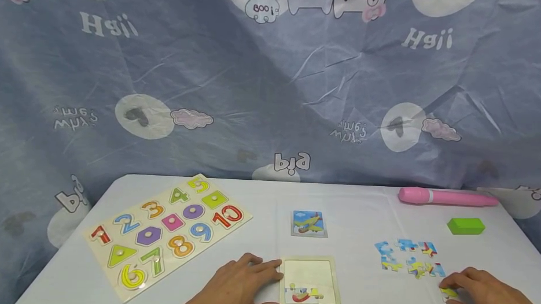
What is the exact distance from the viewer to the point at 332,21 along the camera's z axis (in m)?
0.499

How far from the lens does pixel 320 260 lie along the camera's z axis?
537mm

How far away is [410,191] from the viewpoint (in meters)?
0.649

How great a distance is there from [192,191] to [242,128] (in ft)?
0.727

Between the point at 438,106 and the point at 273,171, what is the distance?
1.409 feet

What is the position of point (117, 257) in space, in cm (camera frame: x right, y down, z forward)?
(-30.5, 23.5, 54.9)

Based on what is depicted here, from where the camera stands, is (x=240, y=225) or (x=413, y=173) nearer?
(x=240, y=225)

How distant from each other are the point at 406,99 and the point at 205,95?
446mm

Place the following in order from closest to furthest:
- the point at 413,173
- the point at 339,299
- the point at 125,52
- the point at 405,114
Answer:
1. the point at 339,299
2. the point at 125,52
3. the point at 405,114
4. the point at 413,173

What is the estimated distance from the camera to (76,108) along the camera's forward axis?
0.630 meters

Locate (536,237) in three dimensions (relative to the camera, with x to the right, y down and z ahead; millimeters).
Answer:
(632, 225, 613)

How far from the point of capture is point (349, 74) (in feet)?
1.803

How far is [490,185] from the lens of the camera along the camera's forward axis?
26.52 inches

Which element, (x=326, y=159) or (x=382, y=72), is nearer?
(x=382, y=72)

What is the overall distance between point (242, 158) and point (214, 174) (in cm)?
10.8

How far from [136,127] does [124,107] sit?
6.1 cm

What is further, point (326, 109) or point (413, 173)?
point (413, 173)

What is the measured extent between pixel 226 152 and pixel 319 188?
0.261 metres

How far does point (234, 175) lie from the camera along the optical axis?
0.760 m

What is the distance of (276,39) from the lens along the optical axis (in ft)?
1.533

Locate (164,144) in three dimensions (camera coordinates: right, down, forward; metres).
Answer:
(-0.268, -0.020, 0.708)

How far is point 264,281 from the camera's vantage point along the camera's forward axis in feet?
1.493

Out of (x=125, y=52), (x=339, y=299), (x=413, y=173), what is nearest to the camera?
(x=339, y=299)
